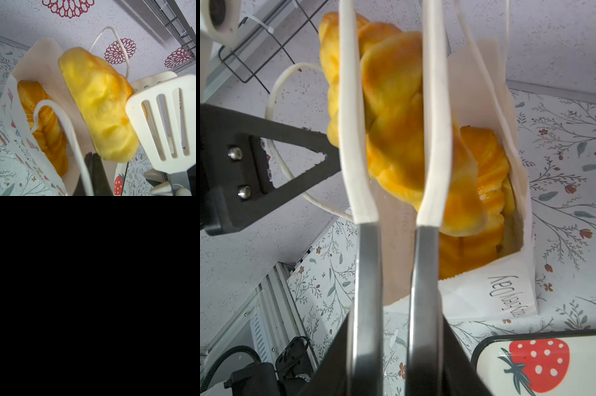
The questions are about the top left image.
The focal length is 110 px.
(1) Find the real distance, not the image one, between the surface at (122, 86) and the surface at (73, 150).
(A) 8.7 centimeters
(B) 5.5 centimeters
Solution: (B) 5.5 centimeters
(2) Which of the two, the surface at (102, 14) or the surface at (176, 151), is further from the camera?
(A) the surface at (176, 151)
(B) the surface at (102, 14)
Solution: (B) the surface at (102, 14)
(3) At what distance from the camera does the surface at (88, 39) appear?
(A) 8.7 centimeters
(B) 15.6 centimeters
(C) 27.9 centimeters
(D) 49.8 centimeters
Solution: (D) 49.8 centimeters
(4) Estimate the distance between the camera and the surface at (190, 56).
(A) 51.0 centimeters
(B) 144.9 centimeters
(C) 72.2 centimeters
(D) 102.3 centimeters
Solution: (C) 72.2 centimeters
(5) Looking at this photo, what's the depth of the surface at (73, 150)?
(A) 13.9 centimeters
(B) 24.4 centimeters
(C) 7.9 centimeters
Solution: (C) 7.9 centimeters
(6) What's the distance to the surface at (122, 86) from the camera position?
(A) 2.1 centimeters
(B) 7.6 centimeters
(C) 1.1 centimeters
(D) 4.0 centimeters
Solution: (B) 7.6 centimeters
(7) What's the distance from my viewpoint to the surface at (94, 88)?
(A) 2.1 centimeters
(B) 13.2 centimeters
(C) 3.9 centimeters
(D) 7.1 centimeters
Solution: (D) 7.1 centimeters
